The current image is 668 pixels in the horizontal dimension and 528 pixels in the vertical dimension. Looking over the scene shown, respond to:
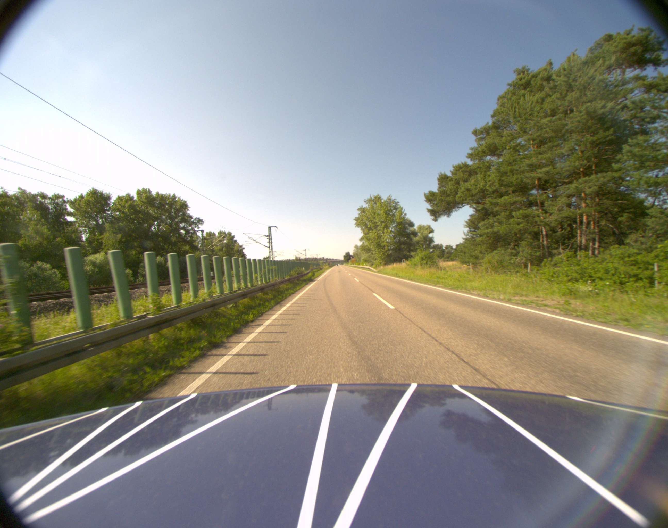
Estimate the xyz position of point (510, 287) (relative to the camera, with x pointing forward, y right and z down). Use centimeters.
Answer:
(1147, 856, 102)

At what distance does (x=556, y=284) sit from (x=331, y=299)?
9.82 meters

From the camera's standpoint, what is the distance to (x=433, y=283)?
16.4 metres

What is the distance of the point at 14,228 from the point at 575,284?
243 ft

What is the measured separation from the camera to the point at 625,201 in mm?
13339

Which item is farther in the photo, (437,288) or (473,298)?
(437,288)

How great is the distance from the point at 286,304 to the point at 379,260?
58.4m

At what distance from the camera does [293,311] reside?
28.3ft

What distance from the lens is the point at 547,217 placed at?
1336 cm

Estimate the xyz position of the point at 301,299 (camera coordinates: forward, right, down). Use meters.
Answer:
(11.19, -1.60, 1.57)

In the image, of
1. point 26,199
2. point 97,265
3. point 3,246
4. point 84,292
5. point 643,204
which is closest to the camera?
point 84,292

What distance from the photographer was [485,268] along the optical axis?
51.0 ft

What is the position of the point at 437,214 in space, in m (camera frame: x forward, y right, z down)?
(23.64, 10.28, -5.24)

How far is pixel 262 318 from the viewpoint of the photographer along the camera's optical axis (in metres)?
7.54

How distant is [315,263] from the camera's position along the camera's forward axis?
63.7 metres

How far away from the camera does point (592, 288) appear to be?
8.91 metres

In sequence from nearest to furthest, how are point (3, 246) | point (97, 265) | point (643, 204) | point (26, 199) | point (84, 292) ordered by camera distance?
point (84, 292), point (643, 204), point (97, 265), point (3, 246), point (26, 199)

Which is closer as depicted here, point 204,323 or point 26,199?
point 204,323

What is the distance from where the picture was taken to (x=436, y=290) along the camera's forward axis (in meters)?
13.0

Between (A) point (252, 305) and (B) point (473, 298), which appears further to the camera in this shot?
(B) point (473, 298)

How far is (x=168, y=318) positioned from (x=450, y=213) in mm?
24021

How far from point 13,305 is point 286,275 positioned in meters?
14.7

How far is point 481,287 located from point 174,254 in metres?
72.8
